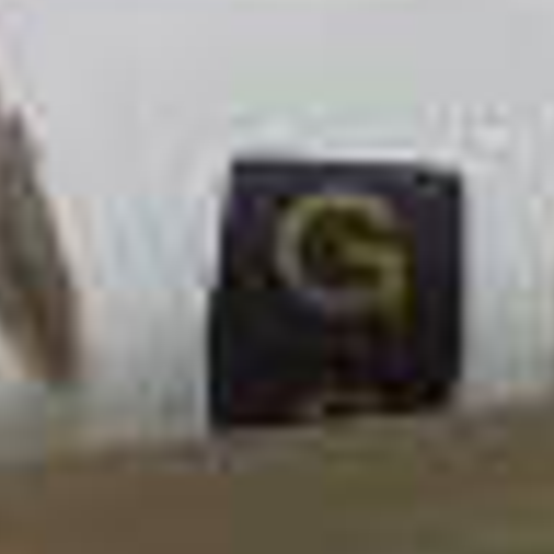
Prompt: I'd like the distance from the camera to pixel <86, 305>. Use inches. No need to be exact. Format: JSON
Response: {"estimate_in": 8}

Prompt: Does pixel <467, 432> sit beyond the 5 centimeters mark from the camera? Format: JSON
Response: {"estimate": true}

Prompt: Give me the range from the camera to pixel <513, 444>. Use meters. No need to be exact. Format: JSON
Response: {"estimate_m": 0.12}

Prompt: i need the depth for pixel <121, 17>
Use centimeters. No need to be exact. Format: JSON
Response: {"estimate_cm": 24}

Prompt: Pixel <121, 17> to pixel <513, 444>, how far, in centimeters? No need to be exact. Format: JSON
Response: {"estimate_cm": 15}

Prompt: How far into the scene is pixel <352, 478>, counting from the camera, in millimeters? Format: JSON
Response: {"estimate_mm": 113}

